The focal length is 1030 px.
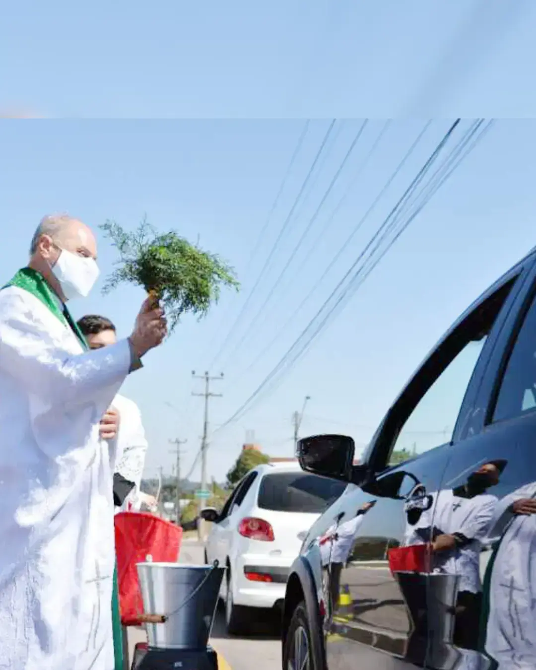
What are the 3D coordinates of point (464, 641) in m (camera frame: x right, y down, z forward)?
(0.42, 0.65, 2.19)

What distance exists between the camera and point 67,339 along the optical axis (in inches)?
147

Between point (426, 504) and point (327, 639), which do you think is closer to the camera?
point (426, 504)

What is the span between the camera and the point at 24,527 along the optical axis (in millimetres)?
3449

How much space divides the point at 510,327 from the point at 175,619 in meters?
2.37

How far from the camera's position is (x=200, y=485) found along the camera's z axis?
7700 centimetres

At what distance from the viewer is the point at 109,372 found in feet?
11.5

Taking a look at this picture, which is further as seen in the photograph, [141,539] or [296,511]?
[296,511]

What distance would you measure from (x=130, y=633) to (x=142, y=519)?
502cm

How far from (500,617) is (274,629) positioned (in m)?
7.89

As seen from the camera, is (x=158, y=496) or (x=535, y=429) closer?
(x=535, y=429)

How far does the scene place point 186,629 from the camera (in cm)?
442

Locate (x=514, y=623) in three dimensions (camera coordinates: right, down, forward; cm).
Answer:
(47, 55, 196)

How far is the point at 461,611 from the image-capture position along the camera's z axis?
2215 mm

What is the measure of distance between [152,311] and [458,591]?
68.4 inches

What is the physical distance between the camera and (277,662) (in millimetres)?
7680

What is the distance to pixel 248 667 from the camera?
24.3 feet

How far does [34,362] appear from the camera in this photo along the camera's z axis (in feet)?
11.6

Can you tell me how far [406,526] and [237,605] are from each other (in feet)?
21.8

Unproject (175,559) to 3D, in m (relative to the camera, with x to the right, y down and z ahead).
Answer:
(-0.42, 1.02, 4.68)

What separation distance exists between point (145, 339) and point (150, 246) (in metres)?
0.66

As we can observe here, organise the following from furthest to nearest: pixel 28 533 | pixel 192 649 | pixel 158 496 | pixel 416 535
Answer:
pixel 158 496 → pixel 192 649 → pixel 28 533 → pixel 416 535

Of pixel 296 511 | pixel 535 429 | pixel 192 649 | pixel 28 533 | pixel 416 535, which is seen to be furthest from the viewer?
pixel 296 511
